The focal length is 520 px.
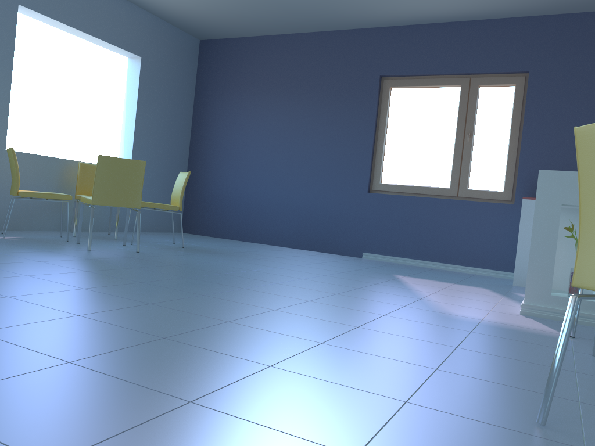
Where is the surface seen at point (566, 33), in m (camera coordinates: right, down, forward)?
(2.47, -1.74, 4.74)

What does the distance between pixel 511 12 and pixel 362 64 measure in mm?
1533

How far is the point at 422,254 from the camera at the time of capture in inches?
208

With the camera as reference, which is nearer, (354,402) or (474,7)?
(354,402)

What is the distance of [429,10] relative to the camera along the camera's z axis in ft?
16.4

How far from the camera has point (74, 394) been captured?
3.65ft

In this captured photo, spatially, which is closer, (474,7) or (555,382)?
(555,382)

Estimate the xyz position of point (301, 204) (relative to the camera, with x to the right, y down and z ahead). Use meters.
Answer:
(0.05, -0.22, 5.93)

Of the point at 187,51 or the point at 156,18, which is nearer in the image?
the point at 156,18

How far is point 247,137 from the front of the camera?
628 centimetres

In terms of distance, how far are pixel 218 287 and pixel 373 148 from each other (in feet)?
11.0

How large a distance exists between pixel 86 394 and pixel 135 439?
0.24 metres

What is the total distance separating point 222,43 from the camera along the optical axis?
6485 millimetres

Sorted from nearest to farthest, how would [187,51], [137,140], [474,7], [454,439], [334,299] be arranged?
[454,439] < [334,299] < [474,7] < [137,140] < [187,51]

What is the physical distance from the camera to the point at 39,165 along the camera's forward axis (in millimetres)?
4811

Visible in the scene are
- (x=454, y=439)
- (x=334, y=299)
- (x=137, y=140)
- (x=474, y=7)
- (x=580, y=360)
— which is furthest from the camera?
(x=137, y=140)

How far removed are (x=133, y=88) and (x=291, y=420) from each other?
17.9ft

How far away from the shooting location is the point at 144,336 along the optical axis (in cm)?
162

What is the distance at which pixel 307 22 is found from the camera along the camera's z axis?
18.5ft

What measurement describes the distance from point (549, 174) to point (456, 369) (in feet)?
5.36

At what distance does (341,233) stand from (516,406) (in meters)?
4.39

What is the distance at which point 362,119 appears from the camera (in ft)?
18.4

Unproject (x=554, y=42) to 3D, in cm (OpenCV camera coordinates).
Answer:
(239, -168, 478)
